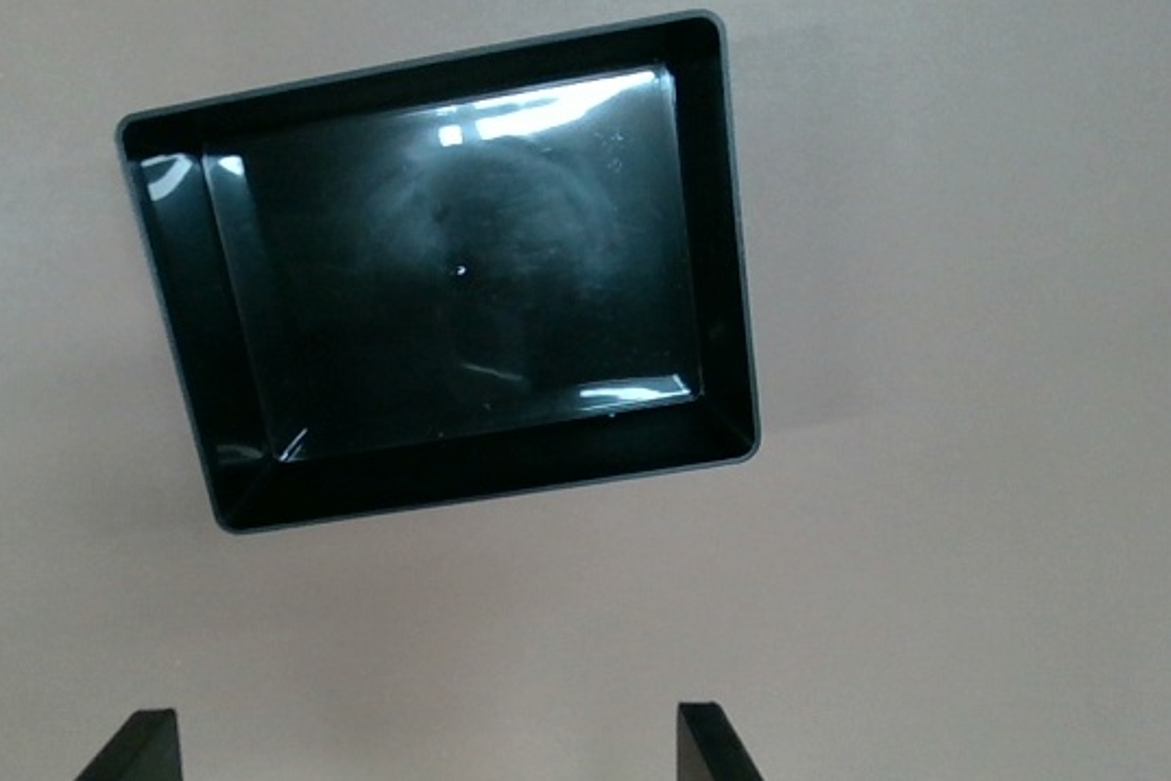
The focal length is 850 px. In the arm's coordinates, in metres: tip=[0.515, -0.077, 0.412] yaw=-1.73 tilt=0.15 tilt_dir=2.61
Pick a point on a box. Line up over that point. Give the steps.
Box: pixel (483, 476)
Where the gripper would land: (497, 342)
Gap right in the image ≈ -0.007 m
Gap up in the image ≈ -0.071 m
Image right, in the arm's axes = (cos(yaw), sin(yaw)) = (cos(-1.73), sin(-1.73)) = (-0.159, -0.987)
Image up, in the arm's axes = (-sin(yaw), cos(yaw)) = (0.987, -0.159)
Move = gap right × image right + gap up × image up = -0.007 × (-0.159, -0.987) + (-0.071) × (0.987, -0.159) = (-0.069, 0.018) m
Target = tip + move = (0.515, -0.077) + (-0.069, 0.018) = (0.446, -0.059) m
Distance to move = √((-0.069)² + 0.018²) = 0.071 m
Lined up before moving (within 0.02 m)? 0.071 ≥ 0.02, so no
